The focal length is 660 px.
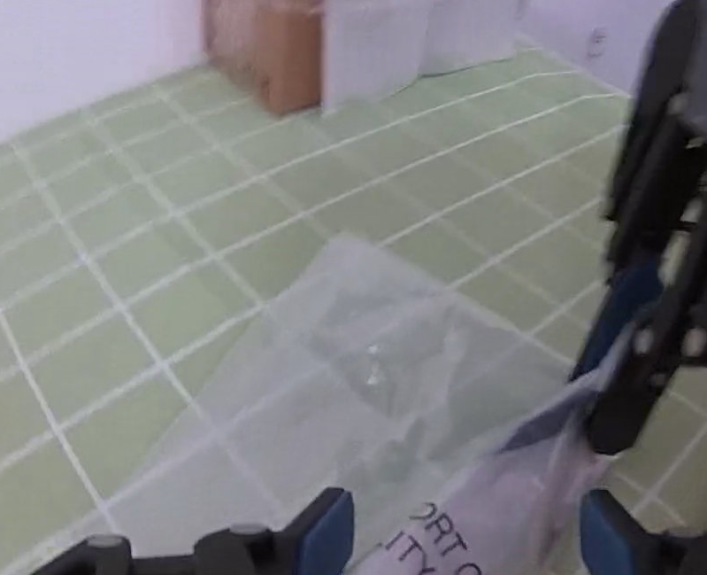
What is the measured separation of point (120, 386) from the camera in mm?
242

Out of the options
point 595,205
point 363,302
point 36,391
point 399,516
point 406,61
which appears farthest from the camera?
point 406,61

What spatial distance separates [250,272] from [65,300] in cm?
8.6

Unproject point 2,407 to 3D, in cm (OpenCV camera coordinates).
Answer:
(-14.3, 4.4, 23.3)

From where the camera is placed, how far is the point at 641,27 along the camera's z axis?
0.784 meters

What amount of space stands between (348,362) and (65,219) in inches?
6.84

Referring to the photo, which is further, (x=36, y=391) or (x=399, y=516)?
(x=36, y=391)

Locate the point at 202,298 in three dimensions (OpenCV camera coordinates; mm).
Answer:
(-65, 4, 276)

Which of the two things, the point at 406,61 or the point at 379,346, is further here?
the point at 406,61

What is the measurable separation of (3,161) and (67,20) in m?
0.092

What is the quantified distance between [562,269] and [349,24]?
7.27 inches

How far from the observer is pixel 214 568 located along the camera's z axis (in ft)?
0.280

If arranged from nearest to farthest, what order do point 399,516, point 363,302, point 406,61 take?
point 399,516, point 363,302, point 406,61

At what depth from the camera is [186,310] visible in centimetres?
27.1

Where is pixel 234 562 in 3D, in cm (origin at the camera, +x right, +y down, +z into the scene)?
(-1.8, 3.8, 8.7)

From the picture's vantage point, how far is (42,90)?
374 millimetres

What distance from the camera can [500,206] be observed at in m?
0.327

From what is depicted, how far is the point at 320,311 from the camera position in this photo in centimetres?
27.2

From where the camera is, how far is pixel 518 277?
0.289 meters

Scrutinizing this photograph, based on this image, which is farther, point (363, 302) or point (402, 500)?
point (363, 302)

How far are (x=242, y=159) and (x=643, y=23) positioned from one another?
2.225 ft

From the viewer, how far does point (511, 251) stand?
303 mm

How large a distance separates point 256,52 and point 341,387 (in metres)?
0.227
